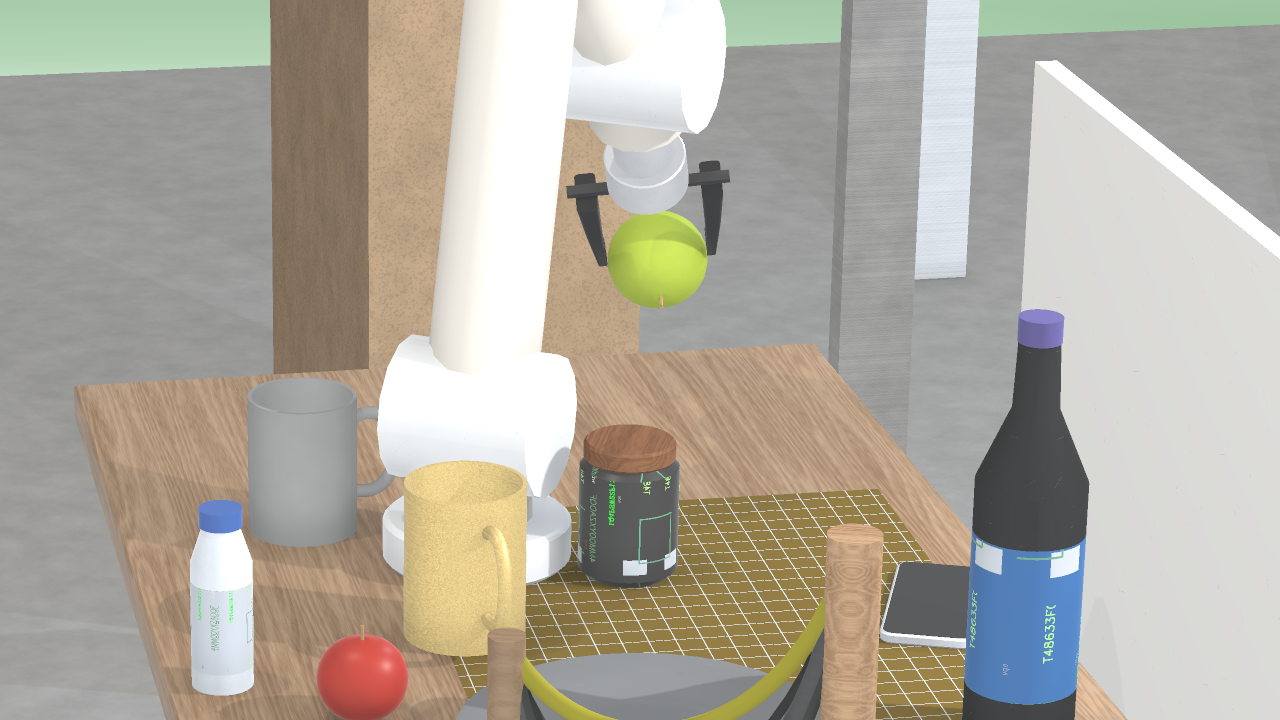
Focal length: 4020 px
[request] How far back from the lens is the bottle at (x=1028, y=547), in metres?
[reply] 2.65 m
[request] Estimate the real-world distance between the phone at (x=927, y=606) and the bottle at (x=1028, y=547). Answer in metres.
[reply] 0.28 m
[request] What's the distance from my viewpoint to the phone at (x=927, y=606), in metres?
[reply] 2.93 m
